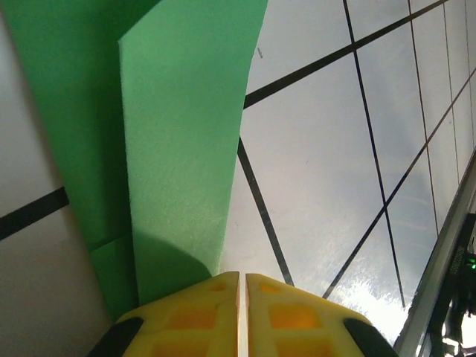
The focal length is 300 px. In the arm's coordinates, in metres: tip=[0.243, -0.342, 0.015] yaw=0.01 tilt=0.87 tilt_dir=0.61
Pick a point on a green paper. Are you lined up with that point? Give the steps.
Green paper: at (187, 53)
Spot straight below the gripper: (227, 282)
Gap right in the picture ~ -0.027 m
Gap up in the picture ~ 0.063 m
Picture right, in the arm's axes = (cos(yaw), sin(yaw)) = (cos(0.01), sin(0.01)) = (1.000, 0.010)
Picture up, in the arm's axes = (-sin(yaw), cos(yaw)) = (-0.010, 1.000)
Move = gap right * picture right + gap up * picture up = -0.027 * (1.000, 0.010) + 0.063 * (-0.010, 1.000) = (-0.028, 0.063) m
Goal = tip + move = (0.243, -0.342) + (-0.028, 0.063) = (0.215, -0.279) m
Length of the move = sqrt((-0.028)**2 + 0.063**2) = 0.069 m
Lined up (within 0.02 m)? 0.069 >= 0.02, so no
